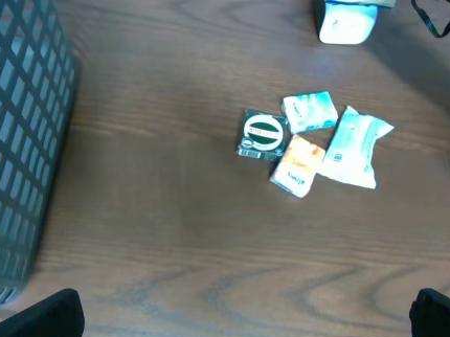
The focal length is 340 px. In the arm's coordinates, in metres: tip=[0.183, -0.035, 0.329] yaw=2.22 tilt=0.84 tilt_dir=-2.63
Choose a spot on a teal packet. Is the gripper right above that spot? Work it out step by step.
Teal packet: at (261, 145)
Spot straight below the gripper: (201, 317)
Error right in the picture: about 0.070 m
Error up in the picture: about 0.223 m
Picture right, in the arm's axes = (cos(yaw), sin(yaw)) = (cos(2.22), sin(2.22)) = (-0.605, 0.797)
Picture up, in the arm's axes = (-sin(yaw), cos(yaw)) = (-0.797, -0.605)
Move = error right * picture right + error up * picture up = 0.070 * (-0.605, 0.797) + 0.223 * (-0.797, -0.605) = (-0.220, -0.079) m
Target = tip + move = (0.183, -0.035) + (-0.220, -0.079) = (-0.037, -0.114) m
Length of the move = sqrt((-0.220)^2 + (-0.079)^2) = 0.234 m
Lined up (within 0.02 m)? 0.234 >= 0.02, so no
